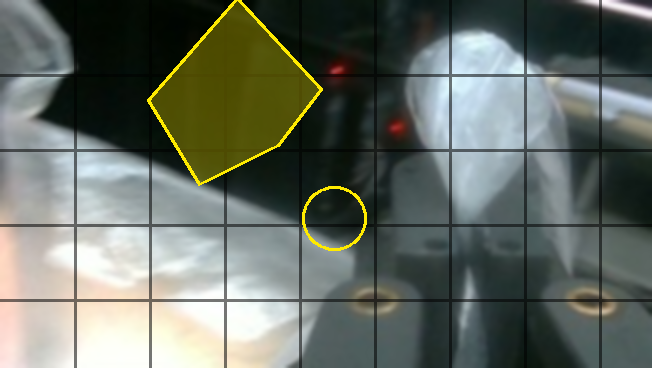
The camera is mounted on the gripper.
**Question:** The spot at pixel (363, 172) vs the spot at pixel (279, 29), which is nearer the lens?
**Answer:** spot at pixel (279, 29)

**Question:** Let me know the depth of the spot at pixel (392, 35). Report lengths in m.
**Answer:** 2.00

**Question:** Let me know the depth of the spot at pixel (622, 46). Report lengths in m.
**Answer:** 1.61

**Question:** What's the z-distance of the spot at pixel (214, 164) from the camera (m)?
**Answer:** 1.55

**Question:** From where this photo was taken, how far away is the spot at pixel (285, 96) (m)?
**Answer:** 1.55

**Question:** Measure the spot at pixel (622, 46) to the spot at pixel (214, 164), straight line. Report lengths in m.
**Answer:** 1.14

